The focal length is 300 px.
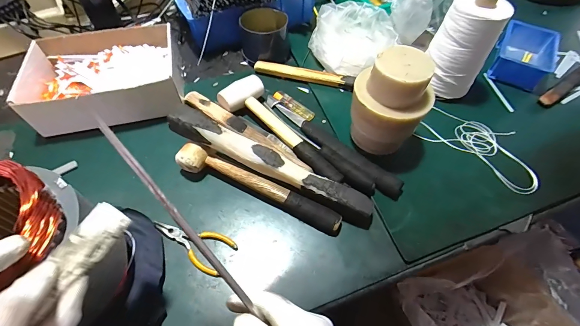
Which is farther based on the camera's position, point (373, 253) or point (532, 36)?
point (532, 36)

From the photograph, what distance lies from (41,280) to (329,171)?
13.60 inches

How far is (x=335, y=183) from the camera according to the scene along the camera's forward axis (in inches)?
16.62

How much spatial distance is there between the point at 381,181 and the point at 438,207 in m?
0.097

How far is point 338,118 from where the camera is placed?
0.547 m

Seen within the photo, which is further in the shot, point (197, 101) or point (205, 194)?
point (197, 101)

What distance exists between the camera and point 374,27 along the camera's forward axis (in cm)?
61.3

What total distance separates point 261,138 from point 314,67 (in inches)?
9.10

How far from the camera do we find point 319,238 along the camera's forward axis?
1.379 feet

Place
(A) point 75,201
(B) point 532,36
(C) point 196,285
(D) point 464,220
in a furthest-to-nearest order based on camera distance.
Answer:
(B) point 532,36 → (D) point 464,220 → (C) point 196,285 → (A) point 75,201

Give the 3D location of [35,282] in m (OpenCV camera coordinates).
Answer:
(-0.182, 0.086, 0.213)

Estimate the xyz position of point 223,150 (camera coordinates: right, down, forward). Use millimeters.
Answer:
(-98, -19, 438)

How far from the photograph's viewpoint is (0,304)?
0.192m

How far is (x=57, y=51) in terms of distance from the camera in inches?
22.27

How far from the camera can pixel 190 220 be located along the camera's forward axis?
0.439 metres

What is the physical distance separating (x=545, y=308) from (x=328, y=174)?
652 mm

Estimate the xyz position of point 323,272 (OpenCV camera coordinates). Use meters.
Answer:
(0.044, 0.147, 0.397)

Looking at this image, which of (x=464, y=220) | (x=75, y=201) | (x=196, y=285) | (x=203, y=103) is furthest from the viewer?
(x=203, y=103)

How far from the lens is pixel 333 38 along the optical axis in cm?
56.7

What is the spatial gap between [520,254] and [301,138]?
641 millimetres

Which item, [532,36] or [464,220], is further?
[532,36]

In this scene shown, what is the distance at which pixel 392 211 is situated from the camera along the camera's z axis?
44.4 centimetres

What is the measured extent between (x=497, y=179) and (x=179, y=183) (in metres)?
0.505
